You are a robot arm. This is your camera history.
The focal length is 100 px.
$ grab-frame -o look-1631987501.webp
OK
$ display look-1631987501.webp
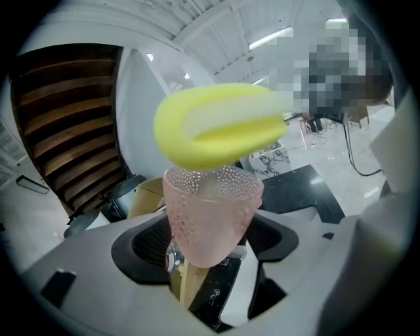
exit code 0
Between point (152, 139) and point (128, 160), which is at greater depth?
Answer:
Point (128, 160)
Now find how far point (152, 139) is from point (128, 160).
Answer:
About 1.07 metres
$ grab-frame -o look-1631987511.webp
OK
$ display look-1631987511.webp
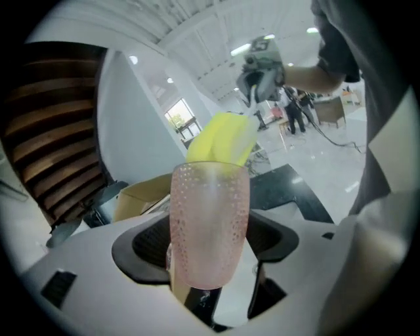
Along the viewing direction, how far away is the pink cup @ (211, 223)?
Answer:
About 0.08 metres
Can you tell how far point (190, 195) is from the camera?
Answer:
About 0.08 metres
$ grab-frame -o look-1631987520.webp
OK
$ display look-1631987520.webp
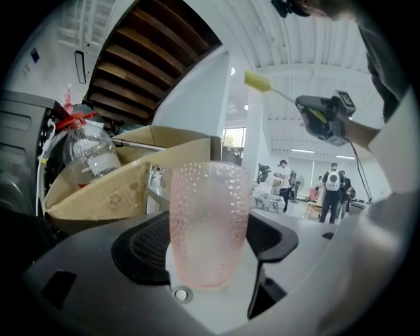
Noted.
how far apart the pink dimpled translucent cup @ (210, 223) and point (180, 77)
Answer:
About 1.86 metres
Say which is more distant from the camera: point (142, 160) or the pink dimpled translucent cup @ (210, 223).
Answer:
Point (142, 160)
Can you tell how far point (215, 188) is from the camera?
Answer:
About 0.06 metres
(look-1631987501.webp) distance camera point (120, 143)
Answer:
About 1.48 metres
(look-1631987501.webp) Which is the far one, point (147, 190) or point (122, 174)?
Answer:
Point (122, 174)
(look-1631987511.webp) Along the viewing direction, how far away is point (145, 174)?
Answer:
About 1.11 metres
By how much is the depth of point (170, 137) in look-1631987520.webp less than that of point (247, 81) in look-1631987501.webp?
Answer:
3.24 metres
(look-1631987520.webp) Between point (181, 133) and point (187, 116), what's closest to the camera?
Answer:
Point (181, 133)
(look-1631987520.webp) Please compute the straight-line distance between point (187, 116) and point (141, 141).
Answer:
About 0.75 metres
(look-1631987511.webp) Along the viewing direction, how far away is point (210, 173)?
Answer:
About 0.08 metres
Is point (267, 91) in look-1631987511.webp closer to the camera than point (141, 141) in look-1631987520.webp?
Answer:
Yes
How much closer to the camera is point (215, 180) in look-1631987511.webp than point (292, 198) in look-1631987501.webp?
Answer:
0.28 metres
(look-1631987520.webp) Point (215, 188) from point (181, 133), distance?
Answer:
About 0.50 metres
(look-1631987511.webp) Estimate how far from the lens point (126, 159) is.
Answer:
About 1.10 metres
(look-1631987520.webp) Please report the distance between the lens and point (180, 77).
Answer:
About 1.21 metres
